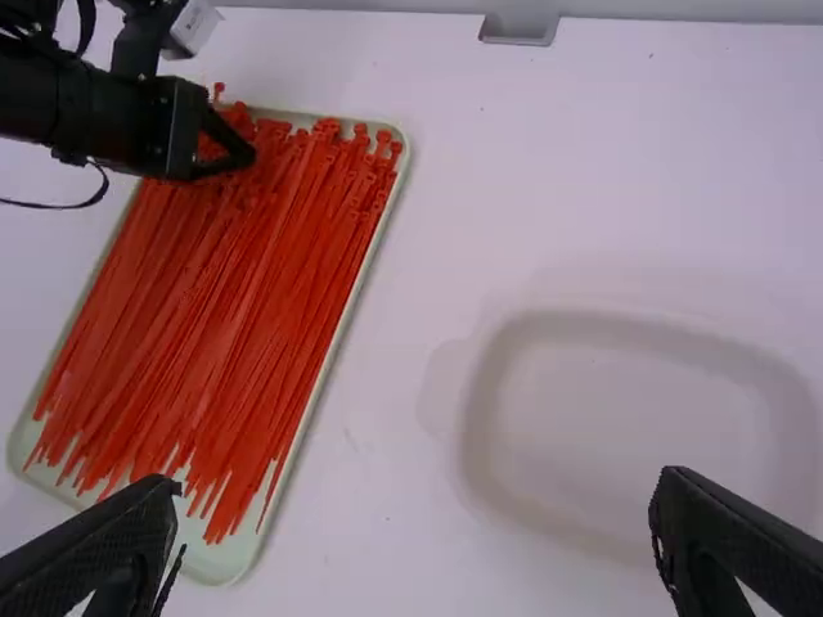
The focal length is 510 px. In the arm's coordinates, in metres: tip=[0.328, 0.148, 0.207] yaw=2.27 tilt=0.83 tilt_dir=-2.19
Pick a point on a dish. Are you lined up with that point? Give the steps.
Dish: pixel (617, 323)
Going straight down, the gripper lands at: (524, 496)
Offset right in the picture ~ 0.066 m
Offset up in the picture ~ 0.099 m
Picture right, in the arm's axes = (cos(yaw), sin(yaw)) = (cos(2.27), sin(2.27)) = (-0.644, 0.765)
Picture up, in the arm's axes = (-sin(yaw), cos(yaw)) = (-0.765, -0.644)
Move = offset right * picture right + offset up * picture up = 0.066 * (-0.644, 0.765) + 0.099 * (-0.765, -0.644) = (-0.118, -0.013) m
Goal = tip + move = (0.328, 0.148) + (-0.118, -0.013) = (0.210, 0.135) m
Distance to move = sqrt((-0.118)**2 + (-0.013)**2) = 0.119 m
Lined up (within 0.02 m)? 0.119 >= 0.02, so no
